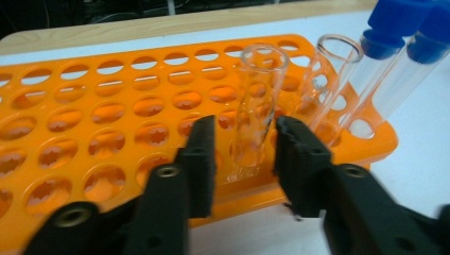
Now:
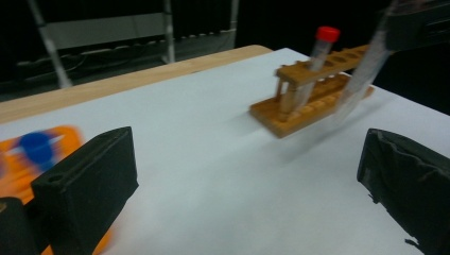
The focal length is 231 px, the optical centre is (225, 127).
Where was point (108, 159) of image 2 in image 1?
on the gripper
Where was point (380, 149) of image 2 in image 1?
on the gripper
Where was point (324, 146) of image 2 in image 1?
out of view
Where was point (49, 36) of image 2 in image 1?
out of view
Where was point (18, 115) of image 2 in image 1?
[195, 28]
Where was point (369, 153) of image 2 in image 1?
on the gripper
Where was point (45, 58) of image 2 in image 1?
out of view
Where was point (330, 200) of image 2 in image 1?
out of view
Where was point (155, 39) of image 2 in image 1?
out of view
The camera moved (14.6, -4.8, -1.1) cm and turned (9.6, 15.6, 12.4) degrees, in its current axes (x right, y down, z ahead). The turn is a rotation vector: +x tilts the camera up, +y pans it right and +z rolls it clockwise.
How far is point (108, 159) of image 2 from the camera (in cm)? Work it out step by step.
Same point in image 1: it moves with the camera, so can't triangulate
Depth by eye: about 7.0 cm
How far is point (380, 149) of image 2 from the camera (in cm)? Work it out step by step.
Same point in image 1: it moves with the camera, so can't triangulate
Depth by eye: about 7.5 cm
